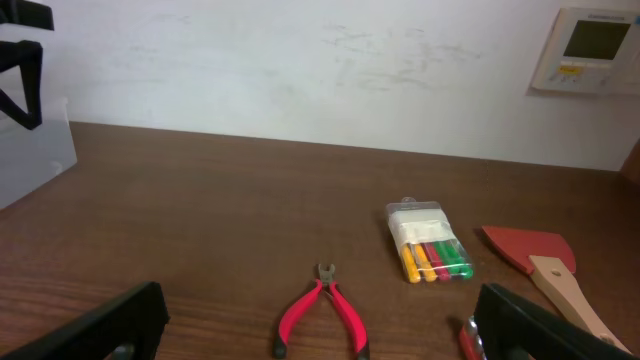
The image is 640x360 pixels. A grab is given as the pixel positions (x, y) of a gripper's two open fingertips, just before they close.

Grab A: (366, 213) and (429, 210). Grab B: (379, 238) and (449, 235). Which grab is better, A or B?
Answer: B

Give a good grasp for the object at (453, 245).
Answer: [[388, 251], [474, 273]]

